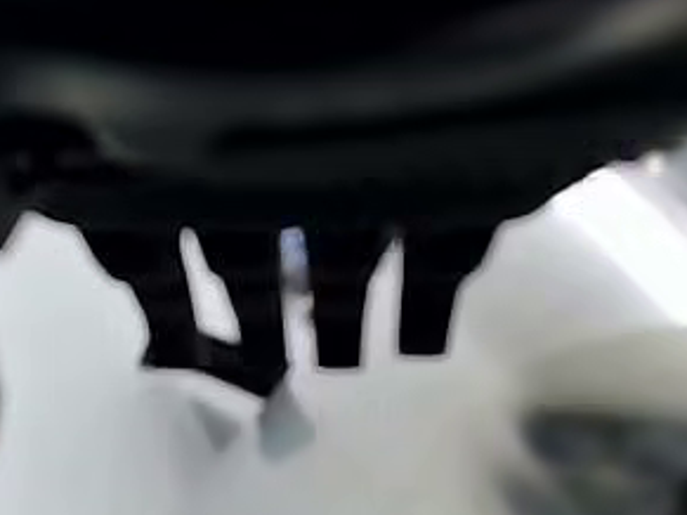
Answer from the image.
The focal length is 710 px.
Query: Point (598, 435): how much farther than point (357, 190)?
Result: 4.7in
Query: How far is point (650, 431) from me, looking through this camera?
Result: 7.2in
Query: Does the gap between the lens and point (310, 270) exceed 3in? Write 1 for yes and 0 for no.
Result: 1
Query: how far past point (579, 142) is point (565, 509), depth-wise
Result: 4.4in
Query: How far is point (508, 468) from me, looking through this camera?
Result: 8.1in
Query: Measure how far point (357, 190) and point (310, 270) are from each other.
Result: 2.7in
